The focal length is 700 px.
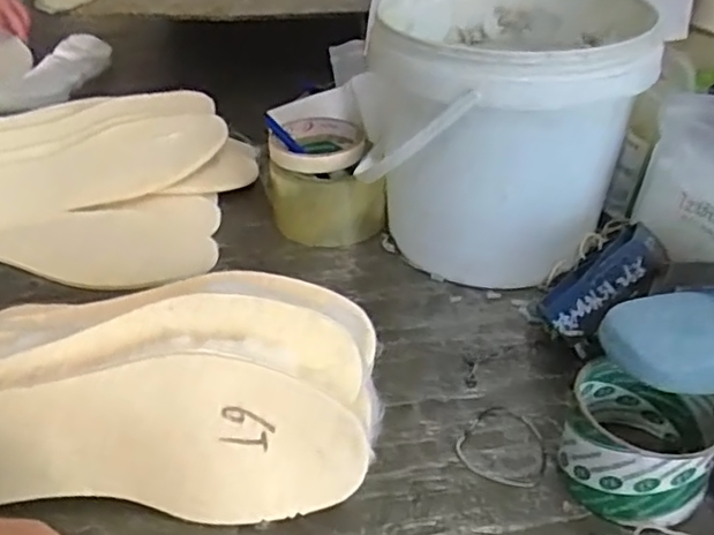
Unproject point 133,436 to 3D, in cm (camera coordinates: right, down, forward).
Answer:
(-12.5, 9.5, 38.9)

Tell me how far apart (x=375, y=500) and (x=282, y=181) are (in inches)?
12.28

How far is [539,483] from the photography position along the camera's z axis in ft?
1.39

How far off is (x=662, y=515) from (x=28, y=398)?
35.9cm

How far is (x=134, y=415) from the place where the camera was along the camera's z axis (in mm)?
388

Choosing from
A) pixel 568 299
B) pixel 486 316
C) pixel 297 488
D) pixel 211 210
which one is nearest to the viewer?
pixel 297 488

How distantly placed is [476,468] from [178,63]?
0.83 m

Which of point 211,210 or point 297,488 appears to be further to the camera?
point 211,210

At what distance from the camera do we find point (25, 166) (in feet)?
2.22

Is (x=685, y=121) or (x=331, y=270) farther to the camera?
(x=331, y=270)

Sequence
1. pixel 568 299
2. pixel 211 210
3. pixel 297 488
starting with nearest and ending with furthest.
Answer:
1. pixel 297 488
2. pixel 568 299
3. pixel 211 210

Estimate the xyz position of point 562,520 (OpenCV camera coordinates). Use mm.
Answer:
(116, 144, 405)

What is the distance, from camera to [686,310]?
40.9cm

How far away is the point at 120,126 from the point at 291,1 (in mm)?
306

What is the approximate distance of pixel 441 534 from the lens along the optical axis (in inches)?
15.68

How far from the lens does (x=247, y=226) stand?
660mm

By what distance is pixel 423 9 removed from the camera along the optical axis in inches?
24.13

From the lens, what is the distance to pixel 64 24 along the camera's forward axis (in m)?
1.22

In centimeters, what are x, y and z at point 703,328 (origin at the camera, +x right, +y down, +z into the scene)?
(18.9, 3.3, 39.3)

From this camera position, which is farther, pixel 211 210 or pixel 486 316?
pixel 211 210

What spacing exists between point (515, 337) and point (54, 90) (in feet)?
2.19

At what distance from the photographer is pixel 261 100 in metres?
1.02

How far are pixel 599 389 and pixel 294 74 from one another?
65.9 cm
